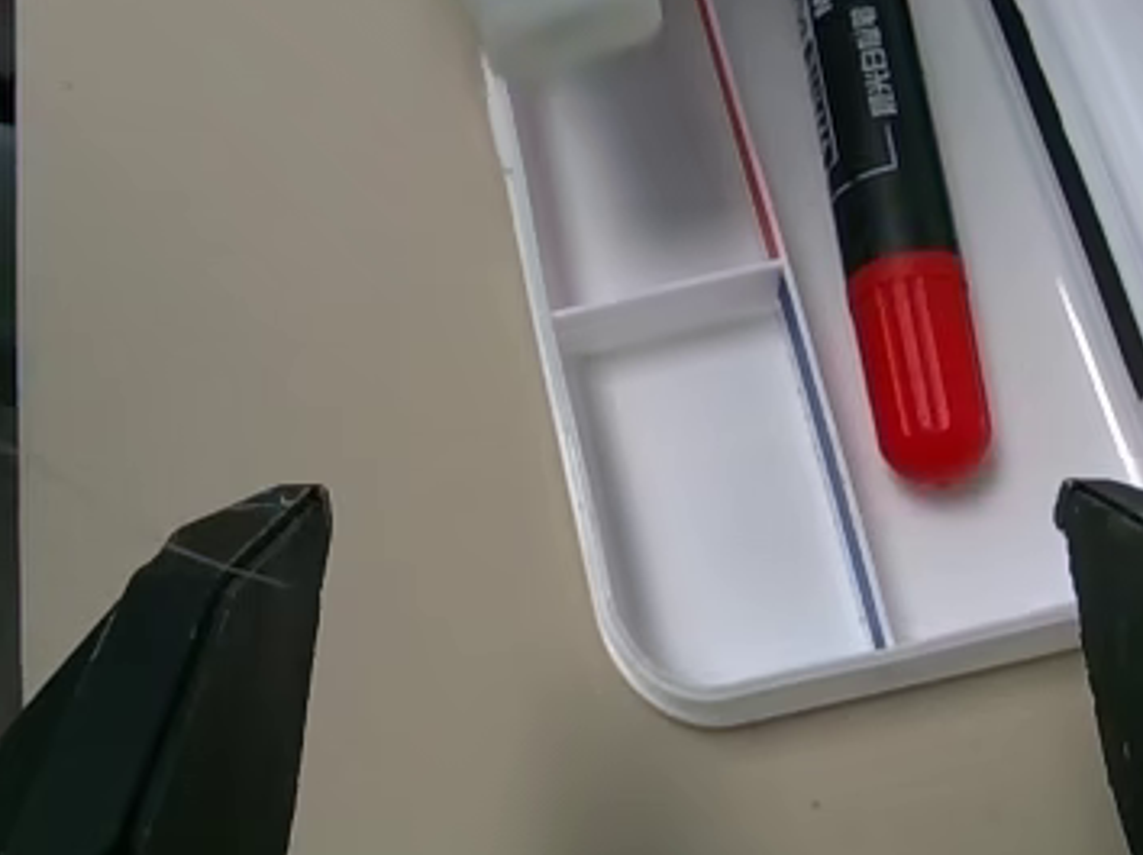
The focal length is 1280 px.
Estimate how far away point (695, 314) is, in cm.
19.9
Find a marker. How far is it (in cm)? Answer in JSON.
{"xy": [873, 120], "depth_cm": 19.5}
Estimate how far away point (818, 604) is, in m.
0.18
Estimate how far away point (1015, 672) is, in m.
0.18
